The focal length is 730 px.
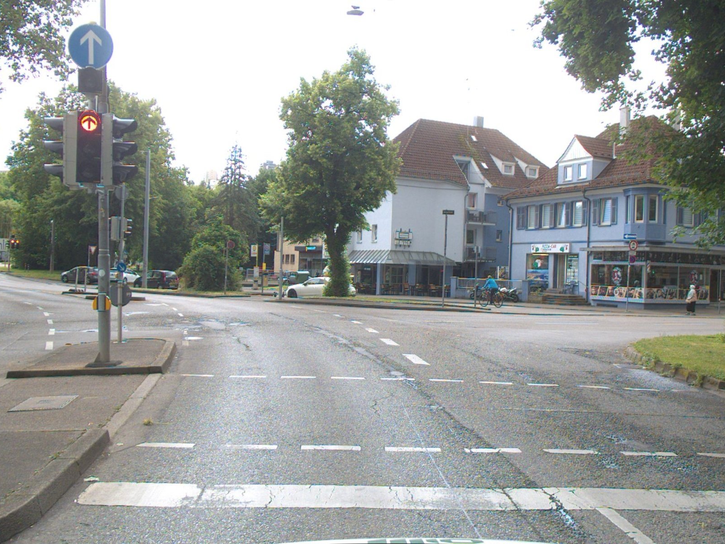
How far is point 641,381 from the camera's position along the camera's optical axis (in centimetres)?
1116

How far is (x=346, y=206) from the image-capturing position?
39.0 metres

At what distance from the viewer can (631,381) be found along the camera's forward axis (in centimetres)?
1108

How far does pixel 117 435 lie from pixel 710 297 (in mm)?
45596

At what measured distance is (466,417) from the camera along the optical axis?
7658mm

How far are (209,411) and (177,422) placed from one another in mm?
596

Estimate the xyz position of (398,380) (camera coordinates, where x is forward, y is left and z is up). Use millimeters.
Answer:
(10177, -496, -1432)

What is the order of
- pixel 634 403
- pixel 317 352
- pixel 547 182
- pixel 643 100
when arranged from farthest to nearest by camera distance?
1. pixel 547 182
2. pixel 643 100
3. pixel 317 352
4. pixel 634 403

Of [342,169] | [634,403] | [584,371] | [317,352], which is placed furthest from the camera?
[342,169]

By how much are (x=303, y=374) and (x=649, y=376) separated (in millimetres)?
5616

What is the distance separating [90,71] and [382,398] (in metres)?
5.42

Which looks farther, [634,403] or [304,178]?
[304,178]

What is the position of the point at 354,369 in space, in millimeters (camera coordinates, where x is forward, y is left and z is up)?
(11154, 120, -1419)

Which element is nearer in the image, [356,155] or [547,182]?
[356,155]

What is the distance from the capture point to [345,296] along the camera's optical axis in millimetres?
38856

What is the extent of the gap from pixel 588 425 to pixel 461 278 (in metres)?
54.4

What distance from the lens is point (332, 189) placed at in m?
36.9

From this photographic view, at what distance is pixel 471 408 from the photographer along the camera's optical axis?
816 cm

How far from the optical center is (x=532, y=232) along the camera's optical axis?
172 ft

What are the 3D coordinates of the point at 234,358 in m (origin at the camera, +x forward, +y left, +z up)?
(12.25, 2.13, -1.37)

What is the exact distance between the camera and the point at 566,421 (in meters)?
7.65

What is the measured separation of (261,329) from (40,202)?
6209 centimetres
